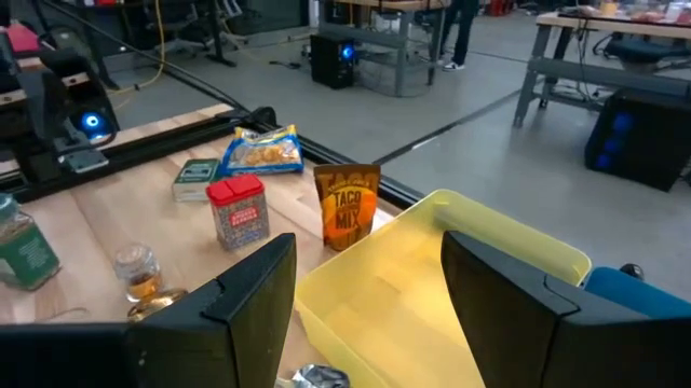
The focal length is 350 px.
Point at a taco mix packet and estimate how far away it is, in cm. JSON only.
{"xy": [347, 181], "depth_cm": 41.1}
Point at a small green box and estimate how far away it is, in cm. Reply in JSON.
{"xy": [195, 177], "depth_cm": 55.3}
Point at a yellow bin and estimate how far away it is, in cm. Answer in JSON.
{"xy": [382, 327], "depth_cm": 36.6}
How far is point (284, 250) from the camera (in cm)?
9.1
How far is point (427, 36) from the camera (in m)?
3.752
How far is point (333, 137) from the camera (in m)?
2.720
